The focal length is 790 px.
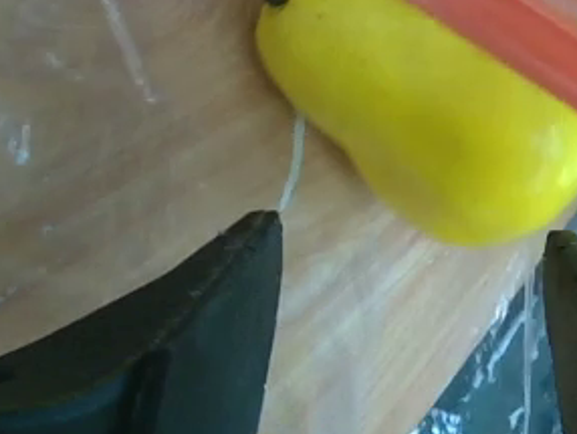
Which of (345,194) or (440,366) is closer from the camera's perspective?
(345,194)

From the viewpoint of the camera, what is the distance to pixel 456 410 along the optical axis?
11.06 inches

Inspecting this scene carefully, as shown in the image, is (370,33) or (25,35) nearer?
(25,35)

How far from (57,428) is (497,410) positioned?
268 millimetres

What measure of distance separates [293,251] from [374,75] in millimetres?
55

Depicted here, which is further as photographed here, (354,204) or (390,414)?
(390,414)

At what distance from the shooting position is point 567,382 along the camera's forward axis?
0.398 ft

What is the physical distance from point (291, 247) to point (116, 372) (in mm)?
128

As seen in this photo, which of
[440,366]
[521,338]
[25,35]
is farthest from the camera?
[521,338]

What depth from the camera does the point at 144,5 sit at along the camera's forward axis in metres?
0.164

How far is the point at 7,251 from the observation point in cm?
14.9

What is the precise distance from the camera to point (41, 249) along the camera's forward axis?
0.506 feet

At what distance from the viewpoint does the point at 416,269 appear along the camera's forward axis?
0.252m

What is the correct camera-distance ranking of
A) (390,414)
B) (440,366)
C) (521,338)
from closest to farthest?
(390,414), (440,366), (521,338)

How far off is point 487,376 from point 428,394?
42mm

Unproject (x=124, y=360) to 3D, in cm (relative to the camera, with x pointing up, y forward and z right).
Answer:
(-1.4, 8.5, -1.6)

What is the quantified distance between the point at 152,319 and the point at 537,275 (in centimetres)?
25.7

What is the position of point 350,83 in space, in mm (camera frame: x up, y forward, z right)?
(30, 175, 14)

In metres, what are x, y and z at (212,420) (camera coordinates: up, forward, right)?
(-0.026, 0.108, -0.009)

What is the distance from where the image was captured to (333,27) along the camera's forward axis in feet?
0.563

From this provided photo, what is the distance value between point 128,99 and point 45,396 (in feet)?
0.336

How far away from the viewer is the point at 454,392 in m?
0.279

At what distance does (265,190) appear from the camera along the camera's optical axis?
0.644 feet
